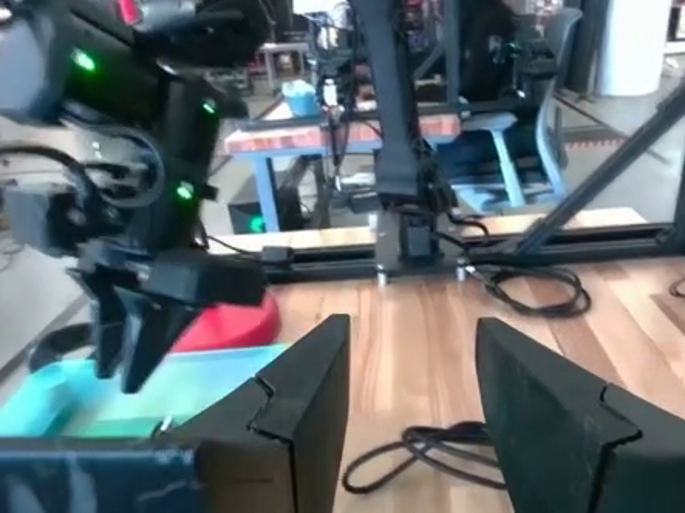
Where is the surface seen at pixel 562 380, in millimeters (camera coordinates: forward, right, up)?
(73, 33, -19)

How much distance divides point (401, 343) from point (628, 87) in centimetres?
545.7

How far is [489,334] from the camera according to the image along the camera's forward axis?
95 mm

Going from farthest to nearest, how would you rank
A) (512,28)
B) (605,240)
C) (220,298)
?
(512,28) → (605,240) → (220,298)

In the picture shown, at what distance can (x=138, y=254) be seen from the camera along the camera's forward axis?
0.32 metres

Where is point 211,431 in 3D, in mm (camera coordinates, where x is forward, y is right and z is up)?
(61, -16, -21)

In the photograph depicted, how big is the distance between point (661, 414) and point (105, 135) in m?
0.31

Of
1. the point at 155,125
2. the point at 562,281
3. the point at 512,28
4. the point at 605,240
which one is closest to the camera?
the point at 155,125

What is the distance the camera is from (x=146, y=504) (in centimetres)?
3.6

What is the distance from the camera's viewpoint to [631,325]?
0.54 metres

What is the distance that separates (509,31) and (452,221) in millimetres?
1270

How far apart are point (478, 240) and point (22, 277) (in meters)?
3.25

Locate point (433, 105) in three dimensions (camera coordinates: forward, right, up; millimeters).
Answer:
(1785, 329, 541)

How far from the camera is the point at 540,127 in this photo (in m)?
1.73

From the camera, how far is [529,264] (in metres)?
0.69

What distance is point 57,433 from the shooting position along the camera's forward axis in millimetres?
490

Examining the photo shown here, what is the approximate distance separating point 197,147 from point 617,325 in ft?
1.58

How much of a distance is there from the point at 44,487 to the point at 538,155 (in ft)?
6.55

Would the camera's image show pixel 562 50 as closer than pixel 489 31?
Yes

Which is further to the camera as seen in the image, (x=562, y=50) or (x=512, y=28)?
(x=512, y=28)

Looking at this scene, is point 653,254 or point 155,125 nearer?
point 155,125

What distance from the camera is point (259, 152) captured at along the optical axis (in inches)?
71.70

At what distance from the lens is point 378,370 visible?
529mm
